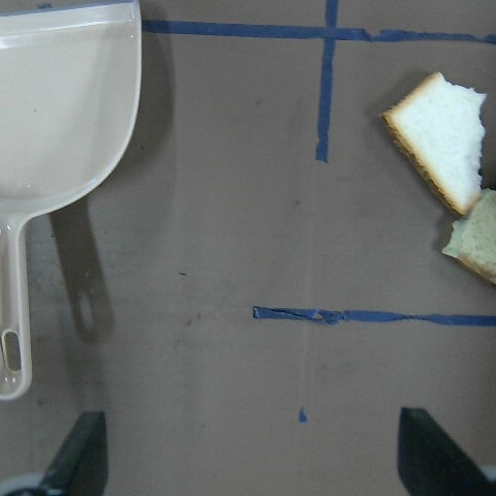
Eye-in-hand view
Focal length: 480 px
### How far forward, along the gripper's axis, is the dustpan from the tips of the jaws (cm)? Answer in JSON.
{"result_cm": 26.2}

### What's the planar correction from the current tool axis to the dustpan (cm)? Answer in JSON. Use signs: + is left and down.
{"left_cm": 18.6, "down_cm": -14.5}

